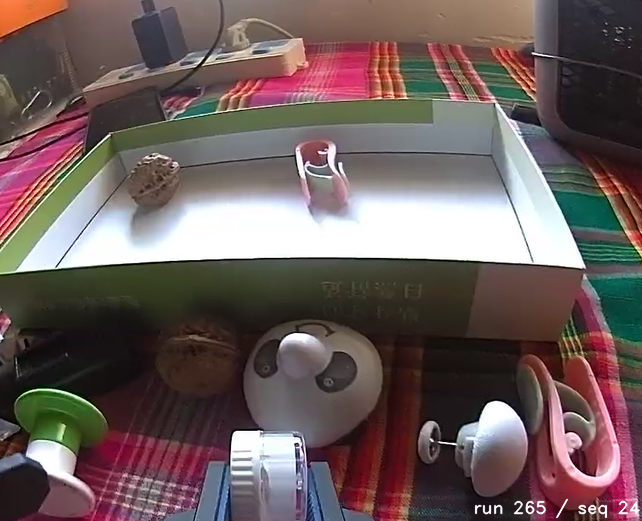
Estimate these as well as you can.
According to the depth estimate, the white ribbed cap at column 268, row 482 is 0.097 m from the camera.
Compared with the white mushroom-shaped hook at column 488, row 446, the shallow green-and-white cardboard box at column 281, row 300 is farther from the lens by 0.051 m.
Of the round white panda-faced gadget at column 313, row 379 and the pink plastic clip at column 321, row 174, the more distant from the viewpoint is the pink plastic clip.
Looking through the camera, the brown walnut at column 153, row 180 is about 0.243 m away.
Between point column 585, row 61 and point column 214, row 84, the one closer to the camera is point column 585, row 61.
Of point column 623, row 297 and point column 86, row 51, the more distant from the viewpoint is point column 86, row 51.
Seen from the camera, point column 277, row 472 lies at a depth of 0.098 m.
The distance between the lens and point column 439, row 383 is 0.146 m.
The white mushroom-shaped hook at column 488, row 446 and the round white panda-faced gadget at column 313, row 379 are 0.053 m apart.
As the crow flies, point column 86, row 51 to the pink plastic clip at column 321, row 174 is 0.567 m.
